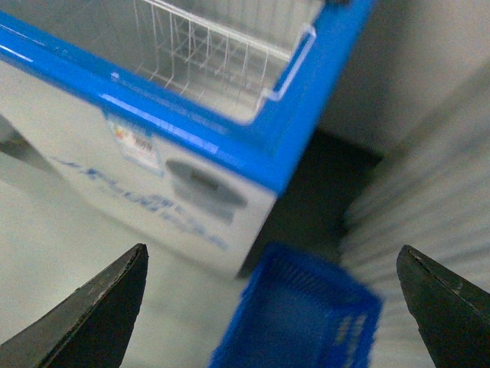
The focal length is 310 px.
> Need depth of the fridge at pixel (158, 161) from the camera. Give it in millimetres. Leave out the unit.
285
> Give the horizontal offset in the image from the fingertips to the fridge. Give it in millimetres.
left 89
